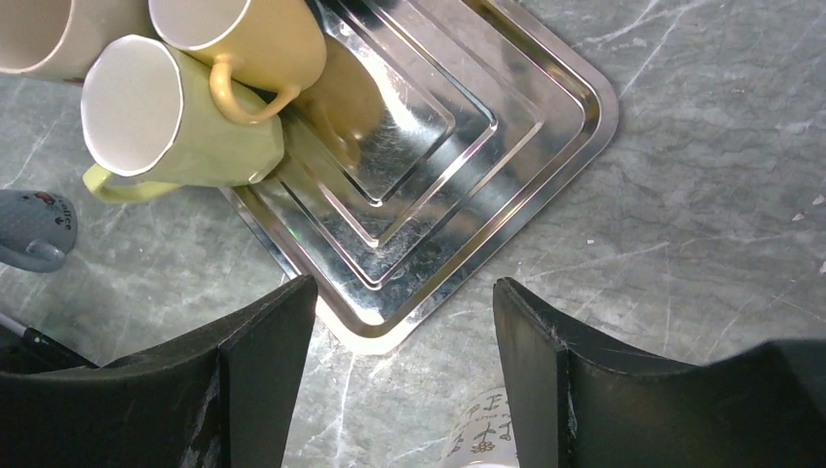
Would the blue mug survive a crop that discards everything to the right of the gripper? Yes
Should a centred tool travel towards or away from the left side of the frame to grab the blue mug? Towards
